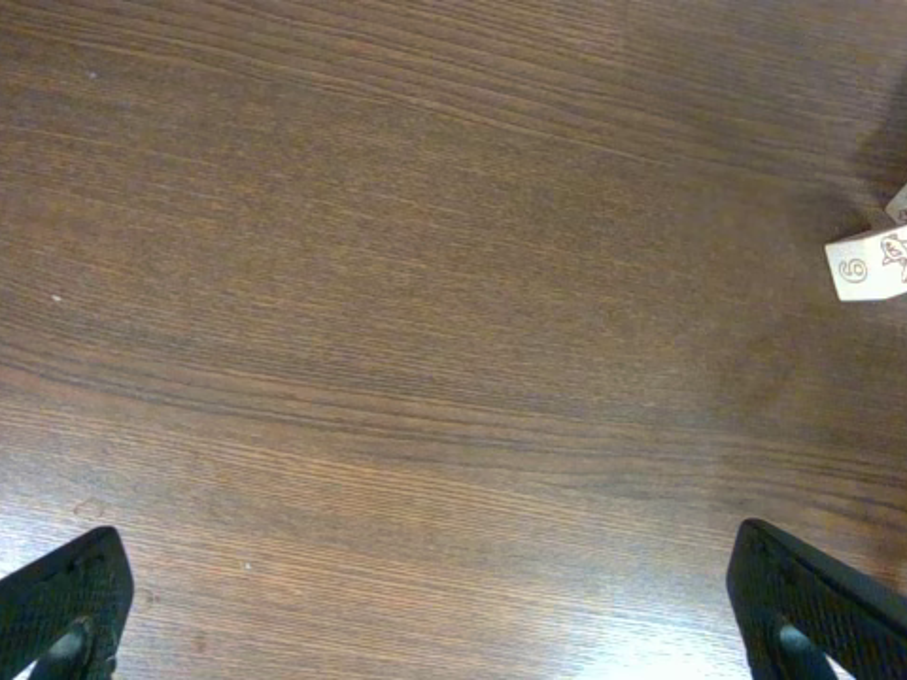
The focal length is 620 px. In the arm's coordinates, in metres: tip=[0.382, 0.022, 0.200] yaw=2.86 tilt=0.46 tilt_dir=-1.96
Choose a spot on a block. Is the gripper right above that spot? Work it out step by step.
Block: pixel (883, 265)
Going straight down, the gripper lands at: (409, 408)
Error right in the image ≈ 0.223 m
Error up in the image ≈ 0.073 m
Image right, in the arm's axes = (cos(yaw), sin(yaw)) = (cos(2.86), sin(2.86)) = (-0.961, 0.278)
Image up, in the arm's axes = (-sin(yaw), cos(yaw)) = (-0.278, -0.961)
Move = error right × image right + error up × image up = 0.223 × (-0.961, 0.278) + 0.073 × (-0.278, -0.961) = (-0.235, -0.008) m
Target = tip + move = (0.382, 0.022) + (-0.235, -0.008) = (0.147, 0.014) m
Distance to move = √((-0.235)² + (-0.008)²) = 0.235 m
Lined up (within 0.02 m)? 0.235 ≥ 0.02, so no
